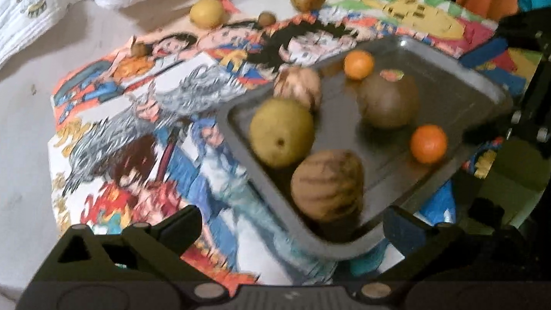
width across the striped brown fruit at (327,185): 5 cm
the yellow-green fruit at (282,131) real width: 5 cm
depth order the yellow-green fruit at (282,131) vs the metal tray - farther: The metal tray
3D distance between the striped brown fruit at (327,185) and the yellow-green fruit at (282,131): 6 cm
